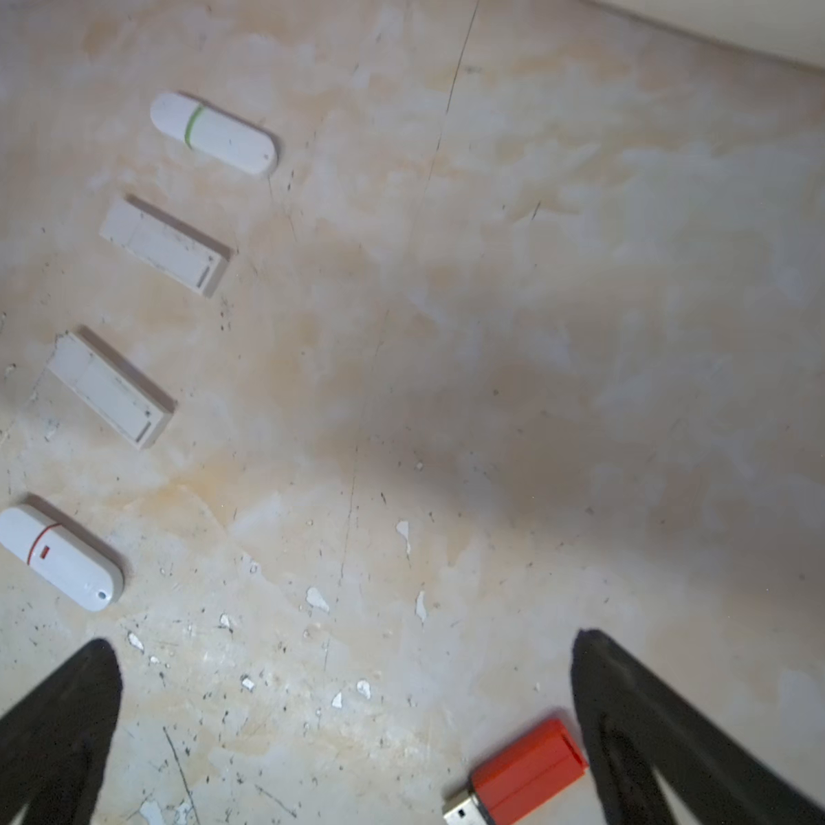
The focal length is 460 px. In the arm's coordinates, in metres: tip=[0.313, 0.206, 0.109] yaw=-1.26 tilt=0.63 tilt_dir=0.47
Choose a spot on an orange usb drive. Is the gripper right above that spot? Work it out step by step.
Orange usb drive: pixel (535, 768)
Going straight down, the gripper lands at: (373, 571)
Error right in the image ≈ 0.060 m
Error up in the image ≈ -0.063 m
Image right, in the arm's axes = (cos(yaw), sin(yaw)) = (cos(-1.26), sin(-1.26)) = (0.306, -0.952)
Image up, in the arm's axes = (-sin(yaw), cos(yaw)) = (0.952, 0.306)
Move = error right × image right + error up × image up = 0.060 × (0.306, -0.952) + (-0.063) × (0.952, 0.306) = (-0.042, -0.076) m
Target = tip + move = (0.313, 0.206) + (-0.042, -0.076) = (0.271, 0.130) m
Length of the move = √((-0.042)² + (-0.076)²) = 0.087 m
Lined up (within 0.02 m)? 0.087 ≥ 0.02, so no
